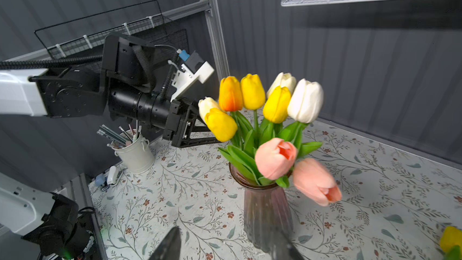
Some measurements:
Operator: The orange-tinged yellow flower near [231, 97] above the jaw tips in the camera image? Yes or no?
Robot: Yes.
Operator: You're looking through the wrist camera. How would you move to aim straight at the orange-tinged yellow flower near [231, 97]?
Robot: Right by 3 mm, up by 21 mm.
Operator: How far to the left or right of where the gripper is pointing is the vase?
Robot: Right by 65 mm.
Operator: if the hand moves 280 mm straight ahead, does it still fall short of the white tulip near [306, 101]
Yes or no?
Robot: No.
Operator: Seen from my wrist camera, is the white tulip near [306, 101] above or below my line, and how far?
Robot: Up by 29 mm.
